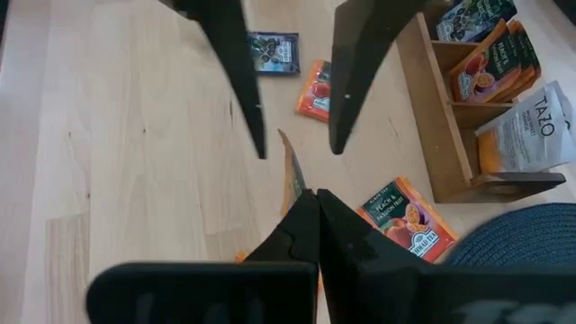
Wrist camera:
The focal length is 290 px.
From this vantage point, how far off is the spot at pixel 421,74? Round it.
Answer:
About 30 centimetres.
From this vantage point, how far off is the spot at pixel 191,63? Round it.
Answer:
About 32 centimetres.
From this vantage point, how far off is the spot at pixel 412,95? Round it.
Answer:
About 32 centimetres.
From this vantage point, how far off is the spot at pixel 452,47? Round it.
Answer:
About 30 centimetres.
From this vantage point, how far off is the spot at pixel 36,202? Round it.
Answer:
About 25 centimetres.
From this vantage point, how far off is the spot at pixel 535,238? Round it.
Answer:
About 27 centimetres.
